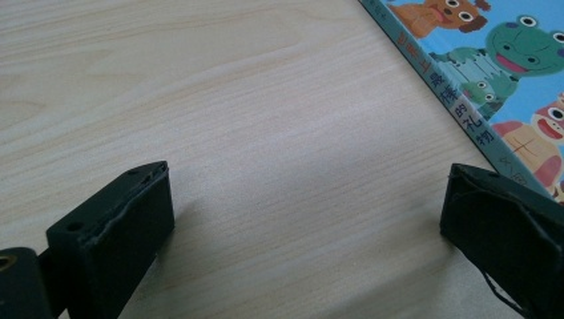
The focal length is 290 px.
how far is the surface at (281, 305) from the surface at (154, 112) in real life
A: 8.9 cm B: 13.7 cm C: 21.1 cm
A: 8.9 cm
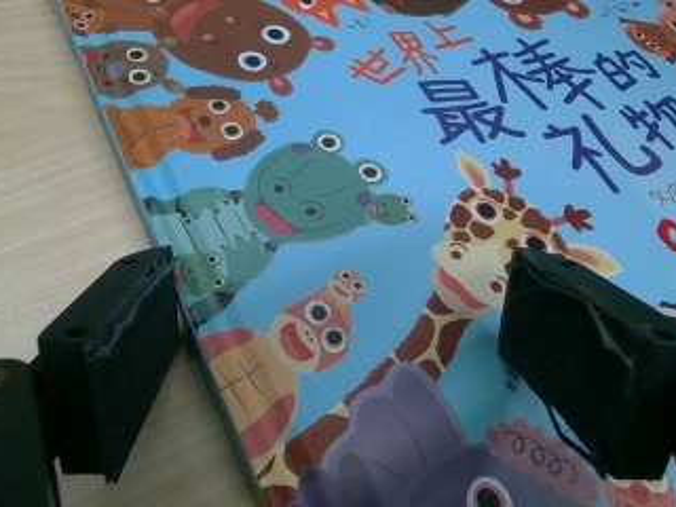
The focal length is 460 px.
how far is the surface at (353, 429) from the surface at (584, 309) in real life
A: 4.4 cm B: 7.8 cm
A: 4.4 cm
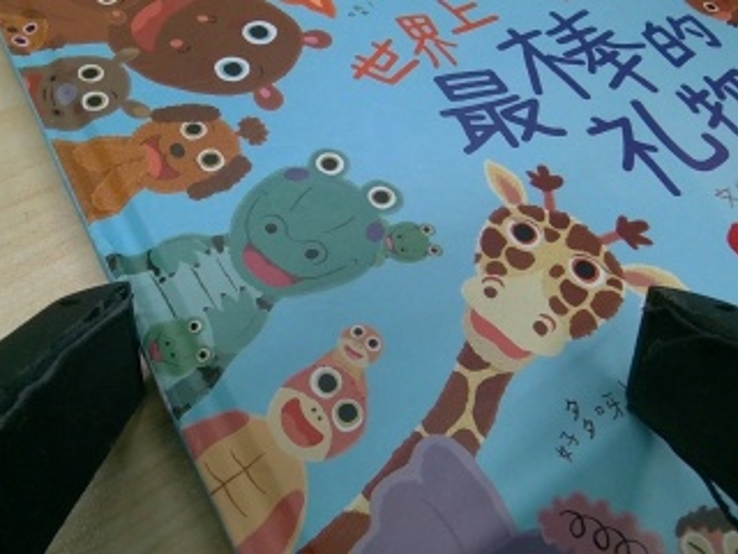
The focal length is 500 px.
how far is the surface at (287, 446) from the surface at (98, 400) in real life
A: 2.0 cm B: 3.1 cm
B: 3.1 cm
